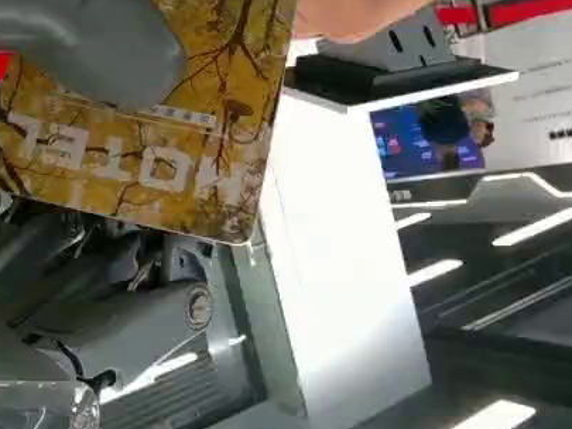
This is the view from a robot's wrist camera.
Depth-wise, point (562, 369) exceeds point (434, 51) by 2.5 m.
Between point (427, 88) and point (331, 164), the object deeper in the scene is point (331, 164).
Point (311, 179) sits 3.5 m from the camera.
